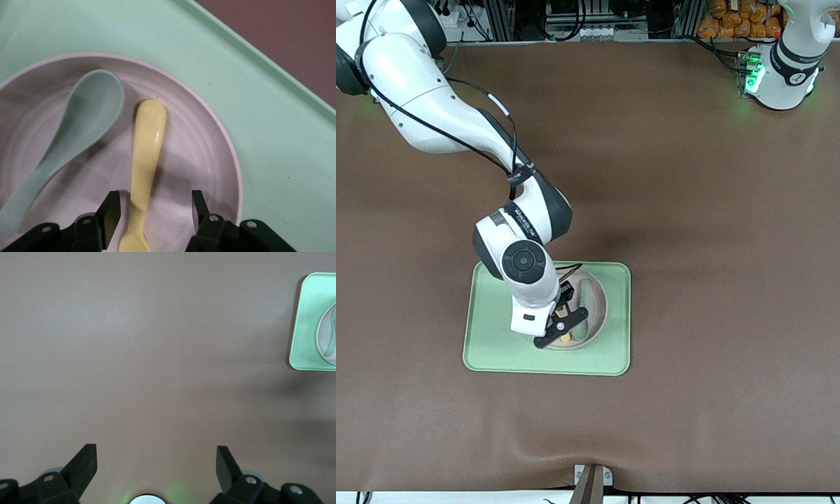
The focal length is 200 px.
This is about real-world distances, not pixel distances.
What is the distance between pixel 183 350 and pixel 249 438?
35.7 cm

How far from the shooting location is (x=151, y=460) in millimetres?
676

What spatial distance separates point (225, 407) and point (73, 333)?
50.5cm

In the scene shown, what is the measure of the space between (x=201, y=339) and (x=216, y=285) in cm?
15.3

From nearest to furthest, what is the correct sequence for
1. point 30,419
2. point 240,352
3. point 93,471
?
point 93,471
point 240,352
point 30,419

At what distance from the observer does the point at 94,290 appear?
0.562 metres

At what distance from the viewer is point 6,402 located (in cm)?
63.3

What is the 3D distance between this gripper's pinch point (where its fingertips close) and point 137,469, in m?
0.580

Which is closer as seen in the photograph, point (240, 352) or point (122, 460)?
point (240, 352)

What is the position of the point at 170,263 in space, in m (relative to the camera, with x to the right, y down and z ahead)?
(0.002, -0.316, 0.546)

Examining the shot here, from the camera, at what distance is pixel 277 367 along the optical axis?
608mm

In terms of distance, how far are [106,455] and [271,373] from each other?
58.8 centimetres

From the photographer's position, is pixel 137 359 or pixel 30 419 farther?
pixel 30 419

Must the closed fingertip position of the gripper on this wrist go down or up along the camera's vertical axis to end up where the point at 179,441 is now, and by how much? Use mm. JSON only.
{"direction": "down", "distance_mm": 136}

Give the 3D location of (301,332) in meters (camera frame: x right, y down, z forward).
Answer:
(0.379, -0.139, 0.582)

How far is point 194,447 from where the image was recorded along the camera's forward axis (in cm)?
66.4

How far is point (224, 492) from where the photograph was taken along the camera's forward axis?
0.419 ft

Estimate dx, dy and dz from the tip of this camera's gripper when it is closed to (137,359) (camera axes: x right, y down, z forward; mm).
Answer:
(-85, -123, 439)

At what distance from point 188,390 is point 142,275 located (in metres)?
0.353

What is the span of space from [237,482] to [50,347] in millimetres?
642

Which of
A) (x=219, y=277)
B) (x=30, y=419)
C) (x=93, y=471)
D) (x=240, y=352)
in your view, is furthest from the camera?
(x=30, y=419)

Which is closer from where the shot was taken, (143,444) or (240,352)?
(240,352)

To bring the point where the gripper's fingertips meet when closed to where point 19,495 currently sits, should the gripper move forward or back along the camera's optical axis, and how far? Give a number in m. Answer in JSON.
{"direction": "back", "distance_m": 0.064}

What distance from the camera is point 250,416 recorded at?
25.22 inches

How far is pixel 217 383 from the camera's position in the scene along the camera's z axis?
0.618 m

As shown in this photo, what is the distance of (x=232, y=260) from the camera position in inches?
21.45

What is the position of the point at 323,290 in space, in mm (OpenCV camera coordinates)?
(425, -249, 560)
